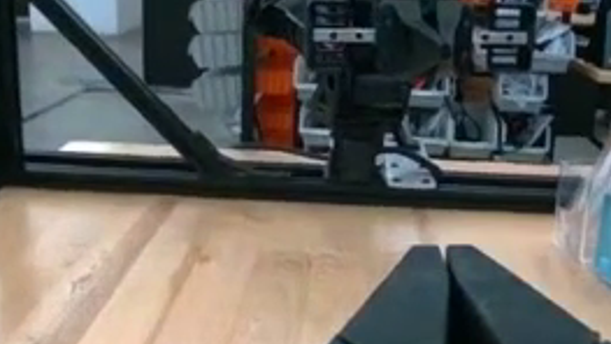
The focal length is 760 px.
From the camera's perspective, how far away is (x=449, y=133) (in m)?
2.420

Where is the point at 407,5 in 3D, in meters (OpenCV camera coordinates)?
(0.080, -0.129, 0.577)

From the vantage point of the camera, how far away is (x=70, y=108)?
14.608 ft

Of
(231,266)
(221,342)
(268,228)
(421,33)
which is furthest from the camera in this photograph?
(268,228)

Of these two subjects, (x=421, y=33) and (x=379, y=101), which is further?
(x=379, y=101)

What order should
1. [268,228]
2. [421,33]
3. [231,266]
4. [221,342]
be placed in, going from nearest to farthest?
[221,342] → [421,33] → [231,266] → [268,228]

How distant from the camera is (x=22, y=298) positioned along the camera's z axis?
0.556 meters

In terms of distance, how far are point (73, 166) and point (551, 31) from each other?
1818 mm

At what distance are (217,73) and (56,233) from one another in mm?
2302

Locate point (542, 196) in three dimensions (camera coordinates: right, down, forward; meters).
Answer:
(0.244, 0.025, 0.757)

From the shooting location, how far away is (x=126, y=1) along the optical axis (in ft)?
17.127

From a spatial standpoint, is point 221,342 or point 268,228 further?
point 268,228

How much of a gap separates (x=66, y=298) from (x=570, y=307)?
1.213ft

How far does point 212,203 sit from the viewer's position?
75.8cm

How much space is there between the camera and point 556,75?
2.286m

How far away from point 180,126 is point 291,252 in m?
0.199

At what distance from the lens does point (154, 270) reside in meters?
0.604

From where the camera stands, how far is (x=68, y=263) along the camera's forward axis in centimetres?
61.5

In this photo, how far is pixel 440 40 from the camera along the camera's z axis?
559 millimetres

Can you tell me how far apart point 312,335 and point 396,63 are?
8.73 inches

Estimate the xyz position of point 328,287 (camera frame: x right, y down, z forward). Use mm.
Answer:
(19, 88, 584)

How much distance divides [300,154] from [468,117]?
64.02 inches
